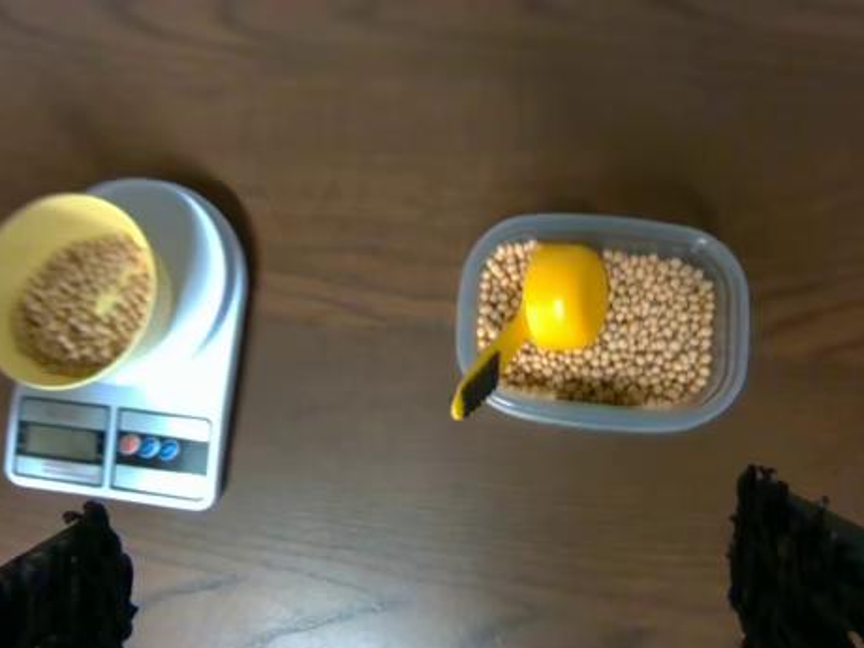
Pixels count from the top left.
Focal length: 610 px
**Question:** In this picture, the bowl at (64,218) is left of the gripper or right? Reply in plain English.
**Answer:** left

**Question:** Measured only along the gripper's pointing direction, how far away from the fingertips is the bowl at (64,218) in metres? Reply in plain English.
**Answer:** About 0.310 m along the axis.

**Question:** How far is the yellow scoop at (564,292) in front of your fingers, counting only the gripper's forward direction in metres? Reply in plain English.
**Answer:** Approx. 0.241 m.

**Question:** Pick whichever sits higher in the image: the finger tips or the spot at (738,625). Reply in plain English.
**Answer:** The finger tips are higher in the image.

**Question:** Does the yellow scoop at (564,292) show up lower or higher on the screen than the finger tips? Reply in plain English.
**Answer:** The yellow scoop at (564,292) is higher in the image.

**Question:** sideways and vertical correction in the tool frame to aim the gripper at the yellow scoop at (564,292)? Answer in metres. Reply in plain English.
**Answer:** Move the gripper 0.082 m to the right and 0.045 m down.

